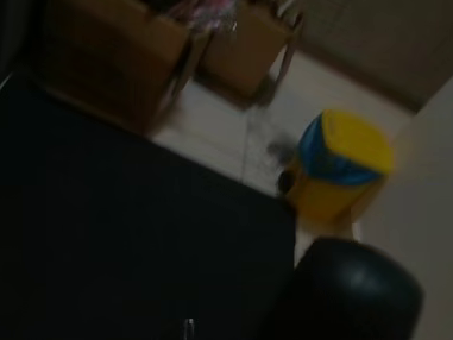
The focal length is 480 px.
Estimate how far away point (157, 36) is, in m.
1.071
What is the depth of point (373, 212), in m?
1.247
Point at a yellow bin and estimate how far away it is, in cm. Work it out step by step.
Pixel: (343, 162)
Edges: (299, 143), (371, 196)
Size in pixels = √((371 - 299)² + (196 - 143)²) = 89 px
Actual size ≈ 23.9 cm
Depth = focal length × actual size / size in pixels = 480 × 23.9 / 89 = 128.9 cm
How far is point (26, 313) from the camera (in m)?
0.872
